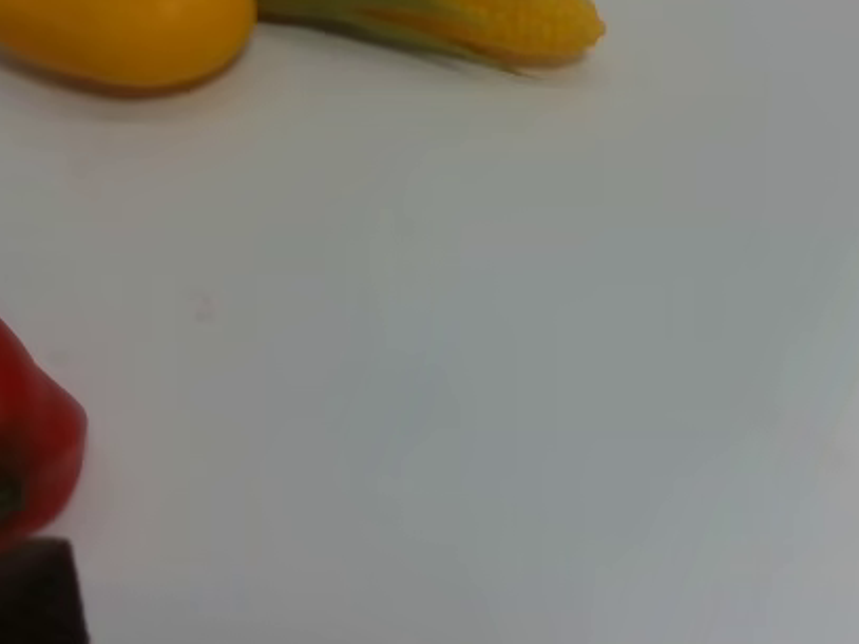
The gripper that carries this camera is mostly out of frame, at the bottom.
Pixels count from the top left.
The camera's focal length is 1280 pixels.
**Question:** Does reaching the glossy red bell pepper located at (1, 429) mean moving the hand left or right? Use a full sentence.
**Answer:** Horizontally, the glossy red bell pepper located at (1, 429) is offset from the gripper to the left.

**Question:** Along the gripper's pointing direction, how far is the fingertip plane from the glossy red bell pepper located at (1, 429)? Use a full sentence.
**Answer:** Projected onto the approach axis, the distance from the fingertips to the glossy red bell pepper located at (1, 429) comes to 214 mm.

